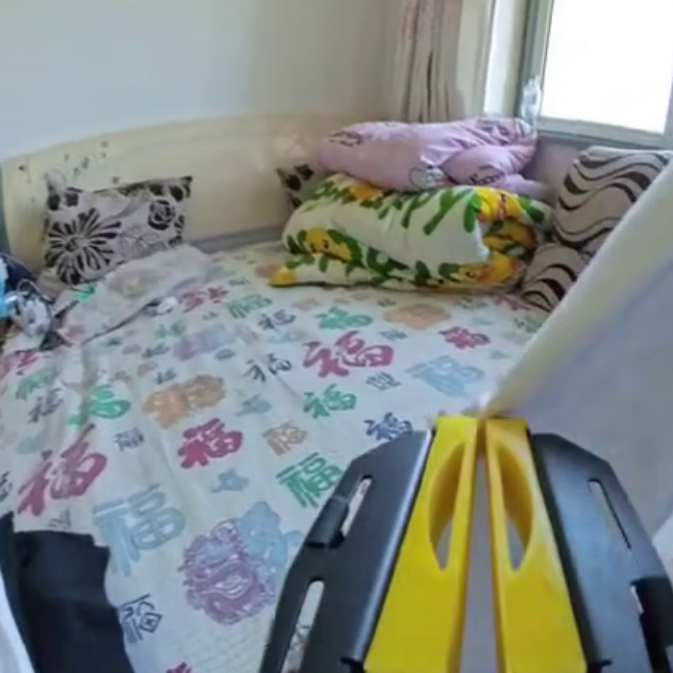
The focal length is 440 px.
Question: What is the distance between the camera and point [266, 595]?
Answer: About 0.50 meters.

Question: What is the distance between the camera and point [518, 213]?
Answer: About 1.31 meters.

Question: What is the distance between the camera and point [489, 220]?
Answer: About 1.25 meters.

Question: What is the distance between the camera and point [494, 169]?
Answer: About 1.32 meters.

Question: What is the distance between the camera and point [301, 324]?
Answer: About 1.22 meters.

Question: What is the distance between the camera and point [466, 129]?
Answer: About 1.38 meters.

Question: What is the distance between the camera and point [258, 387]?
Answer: About 0.95 meters.

